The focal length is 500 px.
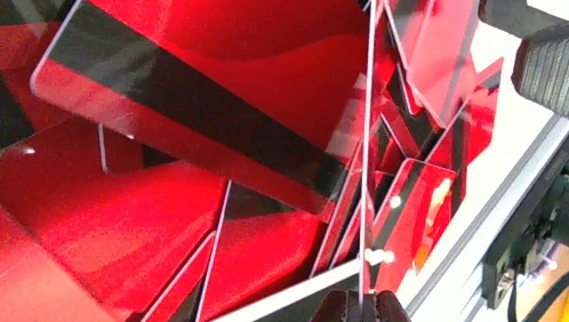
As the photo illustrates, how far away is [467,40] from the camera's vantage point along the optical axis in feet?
0.594

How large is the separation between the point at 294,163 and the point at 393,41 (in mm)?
48

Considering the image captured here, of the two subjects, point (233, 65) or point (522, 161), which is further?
point (522, 161)

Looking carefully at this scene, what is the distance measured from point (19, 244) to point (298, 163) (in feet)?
0.215

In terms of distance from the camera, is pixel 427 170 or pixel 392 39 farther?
pixel 427 170

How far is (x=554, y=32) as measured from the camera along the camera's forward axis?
106 millimetres

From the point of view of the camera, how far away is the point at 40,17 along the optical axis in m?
0.081

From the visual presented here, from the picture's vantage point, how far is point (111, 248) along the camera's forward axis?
4.24 inches

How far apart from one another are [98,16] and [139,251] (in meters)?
0.052

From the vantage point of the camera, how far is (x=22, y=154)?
0.088m

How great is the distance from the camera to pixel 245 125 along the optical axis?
115 millimetres

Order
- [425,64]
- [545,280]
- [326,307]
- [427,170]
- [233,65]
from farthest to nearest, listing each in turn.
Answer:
[545,280], [427,170], [425,64], [233,65], [326,307]

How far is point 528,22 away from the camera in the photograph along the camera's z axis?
5.73 inches

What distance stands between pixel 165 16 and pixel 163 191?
3.8cm

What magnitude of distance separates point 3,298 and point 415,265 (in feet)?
0.584

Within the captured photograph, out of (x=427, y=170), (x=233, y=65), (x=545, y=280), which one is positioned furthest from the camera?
(x=545, y=280)

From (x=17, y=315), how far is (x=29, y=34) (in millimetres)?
52

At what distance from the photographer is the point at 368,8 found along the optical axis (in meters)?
0.130

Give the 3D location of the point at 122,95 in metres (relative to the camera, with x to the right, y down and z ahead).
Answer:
(-0.028, -0.012, 0.092)

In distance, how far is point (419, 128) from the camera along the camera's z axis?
0.178 meters

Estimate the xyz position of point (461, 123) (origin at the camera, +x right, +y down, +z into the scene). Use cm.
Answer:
(7.7, -1.6, 20.8)

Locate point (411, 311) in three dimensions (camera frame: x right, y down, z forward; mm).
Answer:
(68, 80, 259)

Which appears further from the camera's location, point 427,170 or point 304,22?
point 427,170
